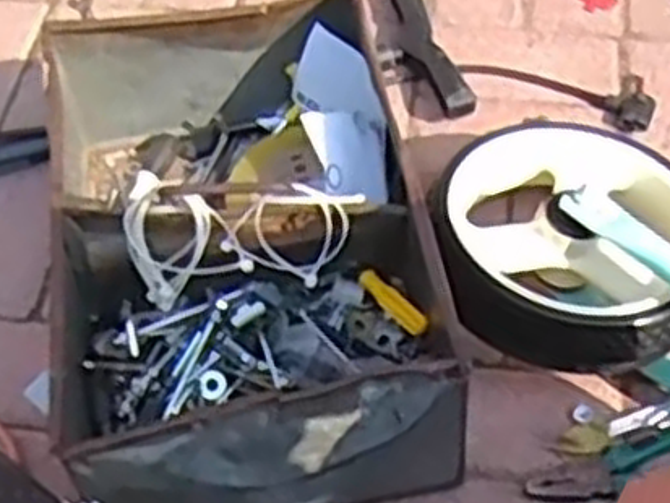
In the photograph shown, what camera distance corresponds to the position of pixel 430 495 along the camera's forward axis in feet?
2.775

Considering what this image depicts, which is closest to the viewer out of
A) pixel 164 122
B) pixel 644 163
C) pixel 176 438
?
pixel 176 438

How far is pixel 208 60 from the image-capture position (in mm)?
1011

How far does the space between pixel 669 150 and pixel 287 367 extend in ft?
1.434

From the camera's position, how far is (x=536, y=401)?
896mm

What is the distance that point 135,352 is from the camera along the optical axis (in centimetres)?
85.3

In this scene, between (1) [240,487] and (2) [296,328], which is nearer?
(1) [240,487]

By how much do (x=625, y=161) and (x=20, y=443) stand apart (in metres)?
0.545

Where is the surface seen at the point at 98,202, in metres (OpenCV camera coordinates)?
(-0.215, -0.045, 1.019)

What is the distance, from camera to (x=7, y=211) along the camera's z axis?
1023 mm

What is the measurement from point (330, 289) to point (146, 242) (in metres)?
0.164

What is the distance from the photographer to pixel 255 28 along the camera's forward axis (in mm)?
958

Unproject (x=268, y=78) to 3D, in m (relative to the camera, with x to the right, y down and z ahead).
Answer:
(-0.061, -0.159, 1.024)

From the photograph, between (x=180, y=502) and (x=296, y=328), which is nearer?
(x=180, y=502)

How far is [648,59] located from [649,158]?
0.213 m

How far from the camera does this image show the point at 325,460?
76.8 cm

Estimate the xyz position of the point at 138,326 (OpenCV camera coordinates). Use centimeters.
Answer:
(-15.3, 5.9, 88.0)

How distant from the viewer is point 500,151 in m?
0.973

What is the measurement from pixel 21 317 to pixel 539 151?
46.4 centimetres

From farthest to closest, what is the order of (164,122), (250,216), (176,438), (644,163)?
(164,122) > (644,163) > (250,216) > (176,438)

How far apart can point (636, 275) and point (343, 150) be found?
25.2 centimetres

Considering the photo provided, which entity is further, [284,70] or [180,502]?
[284,70]

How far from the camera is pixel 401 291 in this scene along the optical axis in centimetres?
93.3
